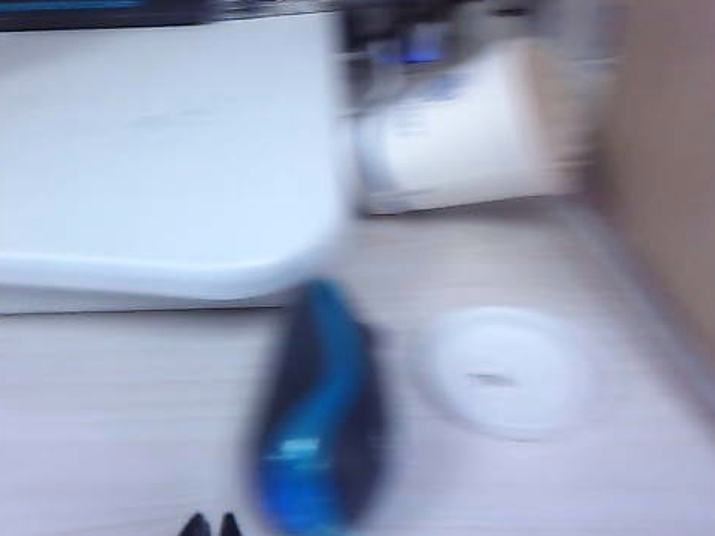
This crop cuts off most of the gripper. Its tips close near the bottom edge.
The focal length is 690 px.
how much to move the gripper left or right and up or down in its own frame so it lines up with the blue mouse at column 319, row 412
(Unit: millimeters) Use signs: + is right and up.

[18, -70]

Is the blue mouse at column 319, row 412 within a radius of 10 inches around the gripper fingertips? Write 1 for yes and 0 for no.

1

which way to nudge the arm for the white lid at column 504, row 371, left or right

right

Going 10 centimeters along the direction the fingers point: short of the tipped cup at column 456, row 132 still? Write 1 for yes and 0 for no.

1

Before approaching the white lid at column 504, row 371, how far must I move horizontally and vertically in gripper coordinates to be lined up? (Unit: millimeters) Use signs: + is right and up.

[97, -109]

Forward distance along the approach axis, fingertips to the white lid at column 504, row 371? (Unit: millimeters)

156

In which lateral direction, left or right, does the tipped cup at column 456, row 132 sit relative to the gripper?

right

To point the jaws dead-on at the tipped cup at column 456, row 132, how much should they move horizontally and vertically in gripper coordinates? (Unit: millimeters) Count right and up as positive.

[83, -37]

